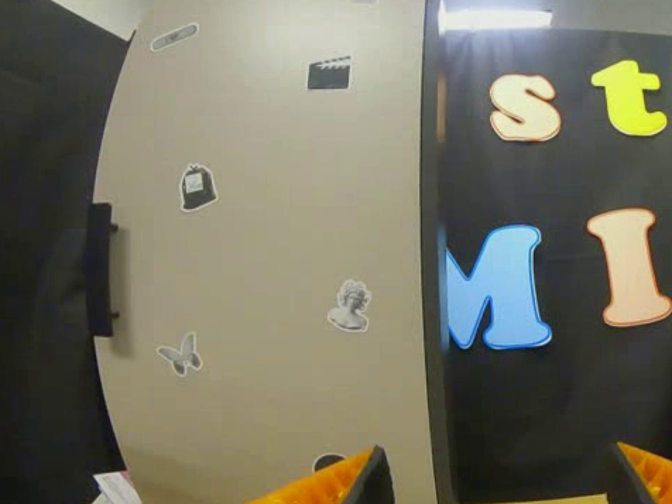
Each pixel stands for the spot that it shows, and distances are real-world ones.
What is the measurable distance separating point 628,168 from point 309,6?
2.804ft

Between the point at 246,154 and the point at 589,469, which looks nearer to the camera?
the point at 246,154

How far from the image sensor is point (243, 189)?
14.99 inches

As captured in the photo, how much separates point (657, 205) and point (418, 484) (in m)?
0.88

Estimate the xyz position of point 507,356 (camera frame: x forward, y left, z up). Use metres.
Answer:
(0.858, -0.345, -0.251)

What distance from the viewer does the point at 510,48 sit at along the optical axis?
1.06 metres

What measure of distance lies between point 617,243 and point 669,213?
164 mm

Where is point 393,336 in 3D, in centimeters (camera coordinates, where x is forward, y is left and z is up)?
(37.8, -4.7, -8.2)

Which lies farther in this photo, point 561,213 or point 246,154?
point 561,213

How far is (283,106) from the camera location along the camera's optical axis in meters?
0.39

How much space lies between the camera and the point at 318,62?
404 millimetres

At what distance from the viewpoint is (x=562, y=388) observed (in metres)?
0.81

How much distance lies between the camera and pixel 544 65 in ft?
3.34

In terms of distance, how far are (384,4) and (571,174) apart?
0.71 m

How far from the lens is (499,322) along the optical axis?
87.5cm

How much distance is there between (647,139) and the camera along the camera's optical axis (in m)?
0.87

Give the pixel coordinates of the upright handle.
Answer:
(99,268)

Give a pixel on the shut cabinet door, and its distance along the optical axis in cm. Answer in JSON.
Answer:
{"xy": [267, 268], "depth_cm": 37.4}

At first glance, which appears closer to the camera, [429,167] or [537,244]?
[429,167]
